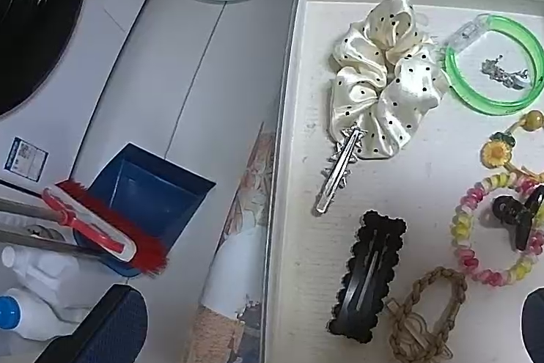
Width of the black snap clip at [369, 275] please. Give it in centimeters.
Looks like 2.8 centimeters.
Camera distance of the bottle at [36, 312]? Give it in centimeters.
It's 65.2 centimeters away.
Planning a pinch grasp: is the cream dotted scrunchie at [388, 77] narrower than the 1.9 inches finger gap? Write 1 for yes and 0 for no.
0
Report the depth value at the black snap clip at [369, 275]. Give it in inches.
The depth is 10.8 inches.
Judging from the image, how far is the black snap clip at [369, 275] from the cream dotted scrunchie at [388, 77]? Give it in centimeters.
12.8 centimeters
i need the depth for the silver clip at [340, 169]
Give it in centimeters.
Somewhere near 28.9 centimeters.
